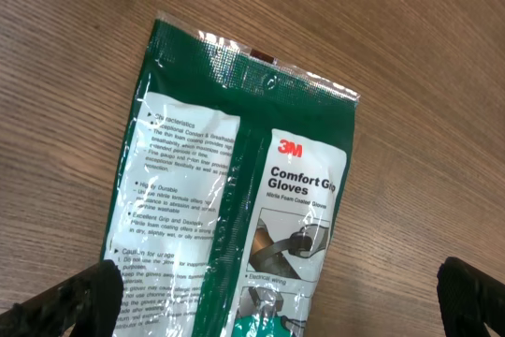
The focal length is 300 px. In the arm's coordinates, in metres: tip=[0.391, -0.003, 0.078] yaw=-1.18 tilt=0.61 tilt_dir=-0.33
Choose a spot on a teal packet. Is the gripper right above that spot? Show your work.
Teal packet: pixel (237, 145)
Where the gripper would land: (217, 227)
Offset right in the image ≈ 0.010 m
Offset up in the image ≈ 0.046 m
Image right, in the arm's axes = (cos(yaw), sin(yaw)) = (cos(-1.18), sin(-1.18)) = (0.381, -0.925)
Image up, in the arm's axes = (-sin(yaw), cos(yaw)) = (0.925, 0.381)
Move = offset right · image right + offset up · image up = 0.010 · (0.381, -0.925) + 0.046 · (0.925, 0.381) = (0.046, 0.008) m
New position = tip + move = (0.391, -0.003) + (0.046, 0.008) = (0.437, 0.005) m
Length of the move = √(0.046² + 0.008²) = 0.047 m
Lined up (within 0.02 m)? 0.047 ≥ 0.02, so no
